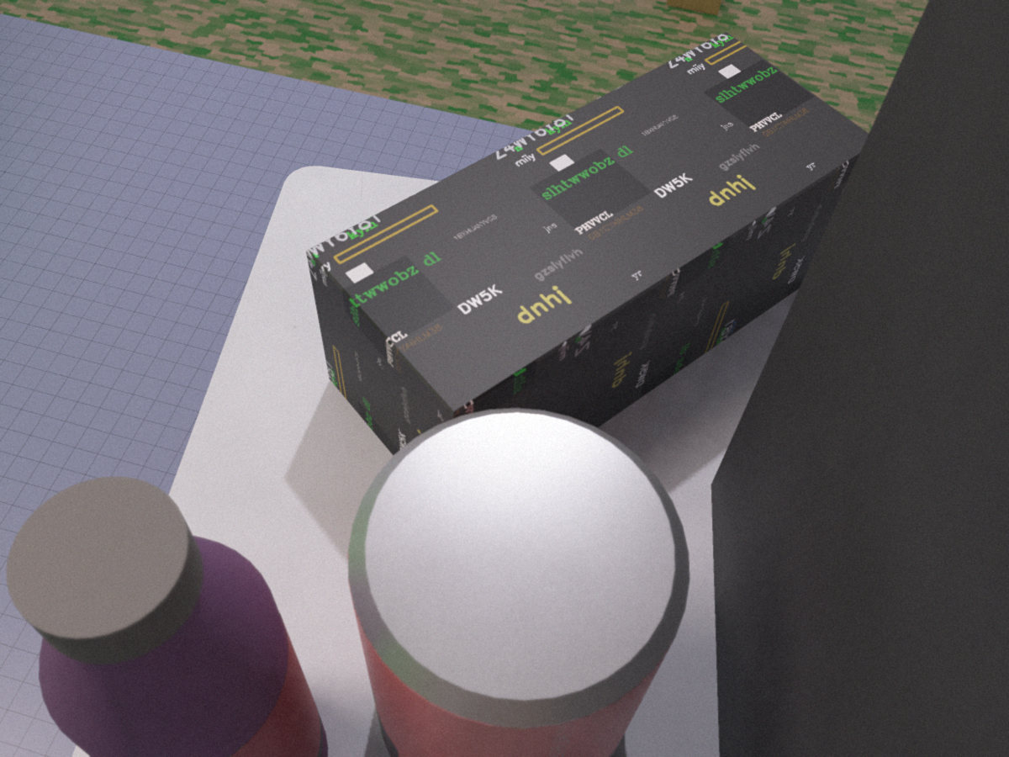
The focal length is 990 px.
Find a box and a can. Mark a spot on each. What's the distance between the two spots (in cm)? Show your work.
Box: pixel (587, 250), depth ≈ 31.0 cm
Can: pixel (515, 587), depth ≈ 20.5 cm
Gap in the image plane ≈ 8.7 cm
Depth gap = 31.0 - 20.5 = 10.5 cm
Total distance = √(gap in the image plane² + depth gap²) = √(8.7² + 10.5²) = 13.6 cm
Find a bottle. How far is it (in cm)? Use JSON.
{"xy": [155, 632], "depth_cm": 17.0}
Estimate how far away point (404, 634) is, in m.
0.198
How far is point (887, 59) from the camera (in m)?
1.617
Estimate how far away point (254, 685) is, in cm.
19.9
